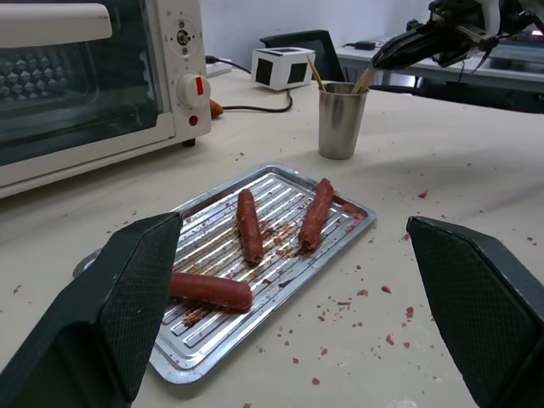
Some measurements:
So if the red-brown sausage at pixel <318, 210> were to go to where the wooden skewer at pixel <365, 80> is, what's that move in the camera's left/right, up/down and forward/back? -> 70 mm to the right, 153 mm up, 91 mm forward
Is the metal cup narrow enough to fit in a gripper that opens to 100 mm? (yes/no) -> yes
Given the red-brown sausage, is the metal cup down or up from it in the picture? -> up
Is the red-brown sausage more than 45 mm wide from edge to edge? (yes/no) -> no
